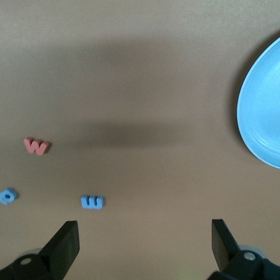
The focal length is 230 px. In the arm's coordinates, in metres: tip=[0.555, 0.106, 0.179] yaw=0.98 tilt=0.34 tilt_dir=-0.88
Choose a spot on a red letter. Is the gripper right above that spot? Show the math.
Red letter: at (36, 146)
Where the gripper would land: (163, 128)
Error right in the image: about -0.197 m
Error up in the image: about -0.029 m
Image right, in the arm's axes = (cos(yaw), sin(yaw)) = (cos(0.98), sin(0.98)) = (0.557, 0.830)
Image up, in the arm's axes = (-sin(yaw), cos(yaw)) = (-0.830, 0.557)
Move = error right * image right + error up * image up = -0.197 * (0.557, 0.830) + (-0.029) * (-0.830, 0.557) = (-0.086, -0.180) m
Target = tip + move = (0.555, 0.106) + (-0.086, -0.180) = (0.469, -0.074) m
Length of the move = sqrt((-0.086)^2 + (-0.180)^2) = 0.199 m
Lined up (within 0.02 m)? 0.199 >= 0.02, so no
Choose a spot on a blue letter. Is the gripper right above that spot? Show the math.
Blue letter: at (93, 201)
Where the gripper would land: (163, 128)
Error right in the image: about -0.122 m
Error up in the image: about -0.135 m
Image right, in the arm's axes = (cos(yaw), sin(yaw)) = (cos(0.98), sin(0.98)) = (0.557, 0.830)
Image up, in the arm's axes = (-sin(yaw), cos(yaw)) = (-0.830, 0.557)
Move = error right * image right + error up * image up = -0.122 * (0.557, 0.830) + (-0.135) * (-0.830, 0.557) = (0.044, -0.176) m
Target = tip + move = (0.555, 0.106) + (0.044, -0.176) = (0.599, -0.070) m
Length of the move = sqrt(0.044^2 + (-0.176)^2) = 0.181 m
Lined up (within 0.02 m)? 0.181 >= 0.02, so no
